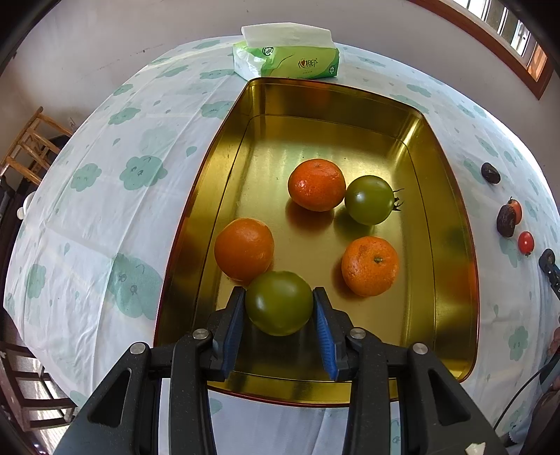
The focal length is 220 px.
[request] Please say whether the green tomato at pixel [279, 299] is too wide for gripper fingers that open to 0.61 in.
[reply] yes
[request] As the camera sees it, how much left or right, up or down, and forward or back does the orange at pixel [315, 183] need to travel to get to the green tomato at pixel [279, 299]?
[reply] 0.9 in to the left / 2.5 in down / 1.3 in back
